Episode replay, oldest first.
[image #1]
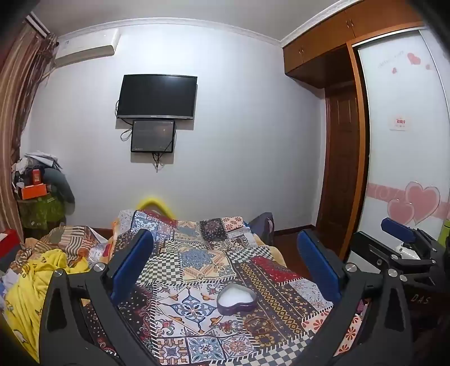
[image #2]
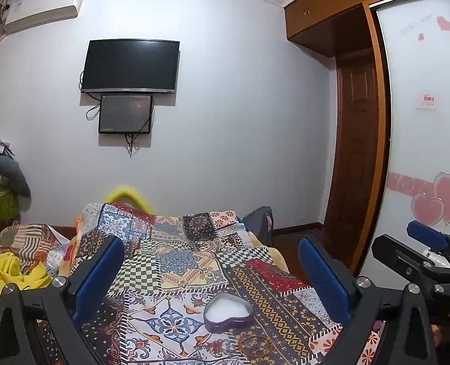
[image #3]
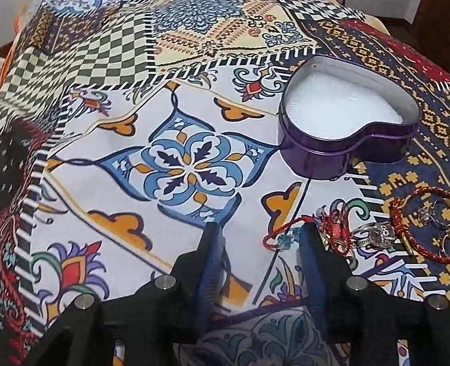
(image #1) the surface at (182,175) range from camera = 1.61 m
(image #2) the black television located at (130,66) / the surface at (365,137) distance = 2.14 m
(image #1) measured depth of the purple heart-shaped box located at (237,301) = 0.36 m
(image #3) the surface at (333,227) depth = 0.15 m
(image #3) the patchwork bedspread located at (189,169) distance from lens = 0.18 m
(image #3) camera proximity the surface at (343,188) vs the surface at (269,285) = the surface at (269,285)
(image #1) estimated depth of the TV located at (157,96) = 1.35 m
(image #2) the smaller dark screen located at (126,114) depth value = 1.32 m
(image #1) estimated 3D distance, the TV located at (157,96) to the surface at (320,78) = 1.90 m
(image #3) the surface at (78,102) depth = 0.19 m
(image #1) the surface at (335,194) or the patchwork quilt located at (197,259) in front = the patchwork quilt located at (197,259)
